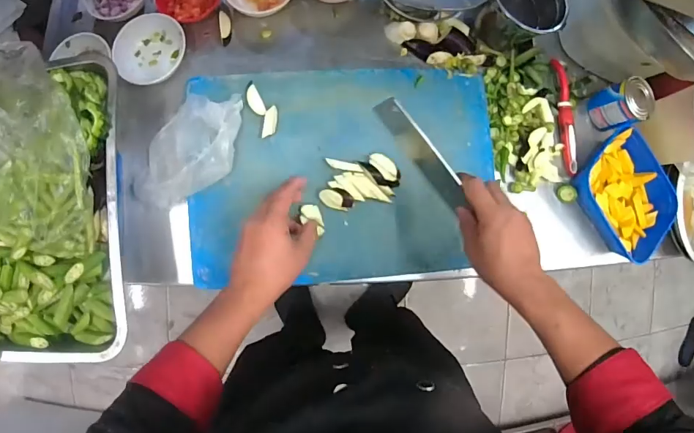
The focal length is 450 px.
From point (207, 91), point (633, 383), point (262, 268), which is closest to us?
point (633, 383)

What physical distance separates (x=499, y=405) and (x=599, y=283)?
65.5 cm

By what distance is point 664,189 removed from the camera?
66.3 centimetres

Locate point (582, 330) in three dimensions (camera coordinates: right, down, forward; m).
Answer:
(0.242, 0.119, 0.409)

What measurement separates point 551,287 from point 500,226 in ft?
0.287

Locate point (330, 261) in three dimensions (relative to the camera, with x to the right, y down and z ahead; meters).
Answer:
(-0.023, 0.062, 0.623)

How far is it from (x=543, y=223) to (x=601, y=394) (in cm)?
39.3

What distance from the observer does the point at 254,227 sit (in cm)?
49.8

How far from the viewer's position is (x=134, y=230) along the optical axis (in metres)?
0.598

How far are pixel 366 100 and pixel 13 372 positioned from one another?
5.651 feet

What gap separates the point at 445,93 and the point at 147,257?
0.495 meters

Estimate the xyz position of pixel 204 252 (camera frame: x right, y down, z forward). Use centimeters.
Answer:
(-19.3, 4.9, 59.1)

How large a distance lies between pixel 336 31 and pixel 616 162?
51.9 centimetres

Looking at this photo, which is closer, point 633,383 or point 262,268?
point 633,383

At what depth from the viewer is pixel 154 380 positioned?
40.1cm

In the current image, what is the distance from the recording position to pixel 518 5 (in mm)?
631

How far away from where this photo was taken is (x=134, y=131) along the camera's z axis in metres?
0.601

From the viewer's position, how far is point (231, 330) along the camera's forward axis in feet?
1.526

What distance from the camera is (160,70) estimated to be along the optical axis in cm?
59.6

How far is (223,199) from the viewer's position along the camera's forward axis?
23.64 inches

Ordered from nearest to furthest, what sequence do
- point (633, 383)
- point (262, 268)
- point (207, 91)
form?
1. point (633, 383)
2. point (262, 268)
3. point (207, 91)
